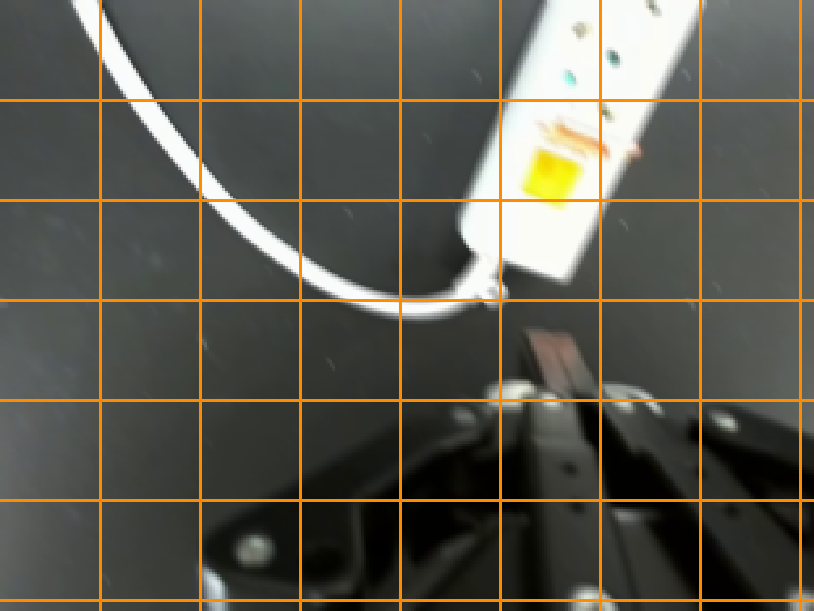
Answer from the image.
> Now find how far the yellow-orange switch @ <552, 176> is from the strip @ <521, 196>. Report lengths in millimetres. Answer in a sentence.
The distance from the strip @ <521, 196> to the yellow-orange switch @ <552, 176> is 15 mm.
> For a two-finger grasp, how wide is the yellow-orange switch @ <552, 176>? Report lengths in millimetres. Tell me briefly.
The estimated width of the yellow-orange switch @ <552, 176> is 19 mm.
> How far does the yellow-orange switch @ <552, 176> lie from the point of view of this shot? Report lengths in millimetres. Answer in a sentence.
From the look of it, the yellow-orange switch @ <552, 176> is 258 mm from the camera.
